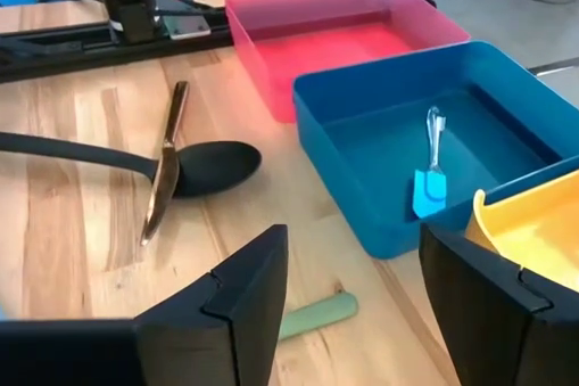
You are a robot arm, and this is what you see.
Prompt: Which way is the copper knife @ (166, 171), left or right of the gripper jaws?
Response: Left.

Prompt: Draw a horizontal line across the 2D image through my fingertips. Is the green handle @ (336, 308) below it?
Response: Yes.

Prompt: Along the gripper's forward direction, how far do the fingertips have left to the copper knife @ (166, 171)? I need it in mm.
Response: Approx. 213 millimetres.

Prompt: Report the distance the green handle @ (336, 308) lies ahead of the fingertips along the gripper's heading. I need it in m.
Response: Approx. 0.126 metres.

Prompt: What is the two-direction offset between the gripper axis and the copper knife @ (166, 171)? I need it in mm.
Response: Left by 152 millimetres, then down by 53 millimetres.

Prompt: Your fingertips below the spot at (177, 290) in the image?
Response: No.

